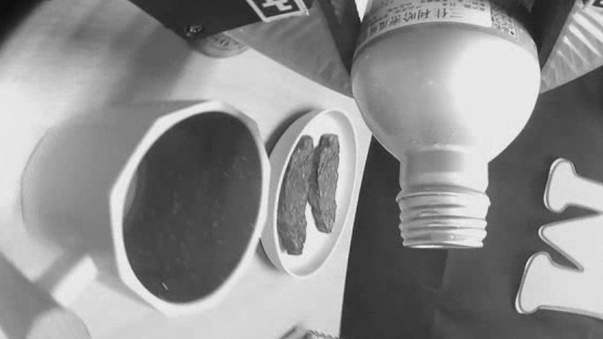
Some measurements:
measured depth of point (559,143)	500 mm
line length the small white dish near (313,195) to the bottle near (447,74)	299 mm
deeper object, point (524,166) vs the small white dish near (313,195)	point (524,166)
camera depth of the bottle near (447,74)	89 mm
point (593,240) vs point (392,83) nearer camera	point (392,83)
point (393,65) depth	98 mm
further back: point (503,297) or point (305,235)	point (503,297)
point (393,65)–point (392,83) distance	6 mm
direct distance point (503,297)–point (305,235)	427 mm
